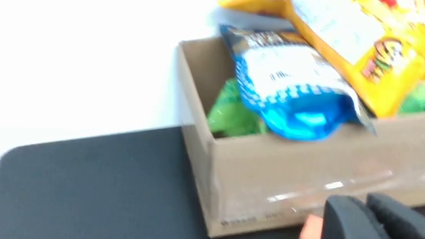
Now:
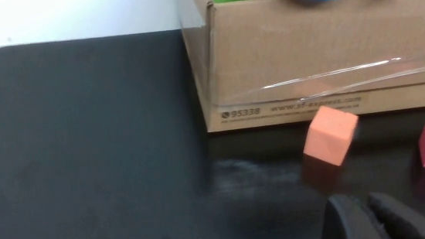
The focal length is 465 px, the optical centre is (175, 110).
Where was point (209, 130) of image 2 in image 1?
[210, 235]
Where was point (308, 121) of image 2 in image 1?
[300, 226]
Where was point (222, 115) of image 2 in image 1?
[222, 223]
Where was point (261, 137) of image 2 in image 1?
out of view
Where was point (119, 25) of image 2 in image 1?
[125, 123]
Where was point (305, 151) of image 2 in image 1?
out of view
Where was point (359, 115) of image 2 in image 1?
hidden
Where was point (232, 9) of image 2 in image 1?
[229, 145]
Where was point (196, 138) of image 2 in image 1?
out of view
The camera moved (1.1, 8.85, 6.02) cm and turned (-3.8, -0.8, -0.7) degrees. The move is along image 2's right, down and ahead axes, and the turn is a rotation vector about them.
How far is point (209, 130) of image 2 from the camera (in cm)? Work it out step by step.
Match in image 1: (210, 235)
Lens distortion: small
With the camera's turn undone = (210, 235) rotated by (3.8, 0.8, 0.7) degrees = (215, 203)
Disparity in y = 203 − 130 = 73 px
Pixels from centre = 203 − 110 = 93 px
Depth = (focal length × move down − pixels from centre × move ahead) ÷ disparity = (465 × 8.85 − 93 × 6.02) ÷ 73 = (4115.25 − 559.86) ÷ 73 = 3555.39 ÷ 73 = 48.7 cm
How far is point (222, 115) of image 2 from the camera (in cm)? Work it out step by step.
Match in image 1: (222, 223)
Lens distortion: small
With the camera's turn undone = (222, 223) rotated by (3.8, 0.8, 0.7) degrees = (227, 192)
Disparity in y = 192 − 115 = 77 px
Pixels from centre = 192 − 110 = 82 px
Depth = (focal length × move down − pixels from centre × move ahead) ÷ disparity = (465 × 8.85 − 82 × 6.02) ÷ 77 = (4115.25 − 493.64) ÷ 77 = 3621.61 ÷ 77 = 47.0 cm
